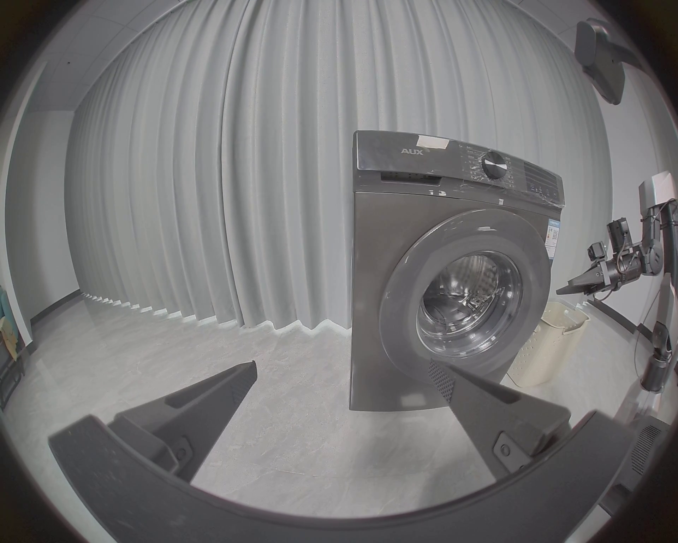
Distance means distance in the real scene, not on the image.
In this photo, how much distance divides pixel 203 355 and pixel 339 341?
0.750m

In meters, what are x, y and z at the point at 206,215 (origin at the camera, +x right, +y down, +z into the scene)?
(-0.712, -0.300, 0.840)

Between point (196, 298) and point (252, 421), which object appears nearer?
point (252, 421)

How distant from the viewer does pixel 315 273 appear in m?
0.961

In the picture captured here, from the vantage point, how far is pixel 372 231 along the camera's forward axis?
355mm

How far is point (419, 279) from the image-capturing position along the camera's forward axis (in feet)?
1.195

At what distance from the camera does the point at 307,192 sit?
2.668 ft

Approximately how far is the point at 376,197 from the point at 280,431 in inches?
29.83

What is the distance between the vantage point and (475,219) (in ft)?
1.072

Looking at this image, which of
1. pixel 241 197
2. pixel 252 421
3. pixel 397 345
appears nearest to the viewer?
pixel 397 345

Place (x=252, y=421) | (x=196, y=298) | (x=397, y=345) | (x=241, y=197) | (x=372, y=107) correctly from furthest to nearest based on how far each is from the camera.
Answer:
1. (x=196, y=298)
2. (x=241, y=197)
3. (x=372, y=107)
4. (x=252, y=421)
5. (x=397, y=345)

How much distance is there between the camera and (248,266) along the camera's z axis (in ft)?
3.129

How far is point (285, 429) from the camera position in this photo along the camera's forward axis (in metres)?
0.498

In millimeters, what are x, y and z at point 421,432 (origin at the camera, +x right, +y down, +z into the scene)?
(284, 554, 467)

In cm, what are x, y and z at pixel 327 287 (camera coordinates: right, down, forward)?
(-5.6, 8.7, 99.8)

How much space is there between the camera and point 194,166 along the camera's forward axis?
73.0cm

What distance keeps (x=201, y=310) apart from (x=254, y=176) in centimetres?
91.9

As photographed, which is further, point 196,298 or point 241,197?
point 196,298

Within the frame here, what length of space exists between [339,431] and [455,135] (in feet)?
4.317

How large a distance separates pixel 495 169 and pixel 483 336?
1.454 ft

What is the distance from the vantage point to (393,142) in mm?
292

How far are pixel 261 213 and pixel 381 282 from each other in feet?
2.326

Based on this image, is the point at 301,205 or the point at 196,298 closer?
the point at 301,205
